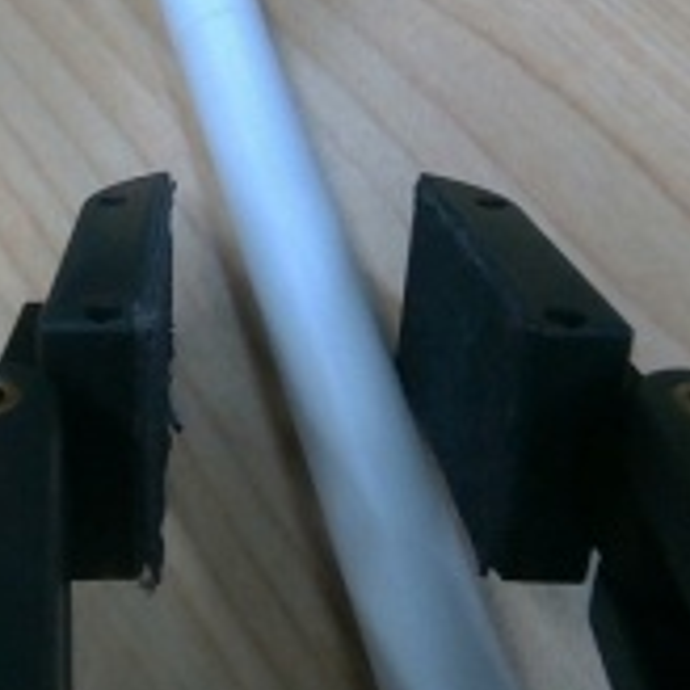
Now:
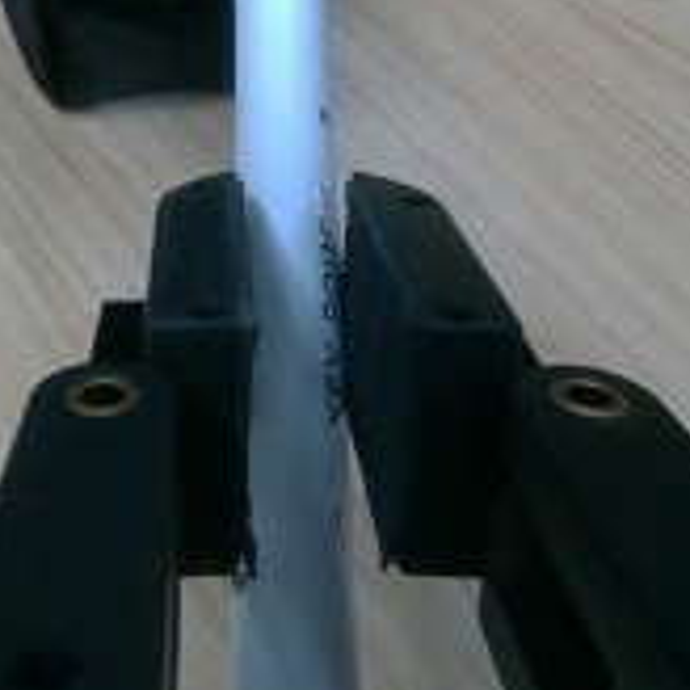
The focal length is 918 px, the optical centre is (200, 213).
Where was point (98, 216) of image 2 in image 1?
[46, 59]
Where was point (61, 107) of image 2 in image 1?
out of view
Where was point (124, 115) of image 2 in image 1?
out of view
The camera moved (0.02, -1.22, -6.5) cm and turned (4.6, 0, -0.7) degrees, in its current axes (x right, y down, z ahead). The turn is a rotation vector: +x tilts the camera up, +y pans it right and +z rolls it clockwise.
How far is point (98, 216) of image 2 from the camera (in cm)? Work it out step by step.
In image 1: (46, 59)
Lens distortion: small
Corrected for the turn = (46, 59) rotated by (-4.6, 0, 0.7) degrees = (49, 132)
Shift in y = 132 − 216 = -84 px
Pixels from centre = 132 − 213 = -81 px
Depth = (focal length × move down − pixels from centre × move ahead) / shift = (918 × (-1.22) − (-81) × (-6.5)) / (-84) = (-1119.96 − 526.5) / (-84) = -1646.46 / (-84) = 19.6 cm
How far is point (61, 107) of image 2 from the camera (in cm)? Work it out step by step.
In image 1: out of view, so can't triangulate
Depth by eye ≈ 20.3 cm
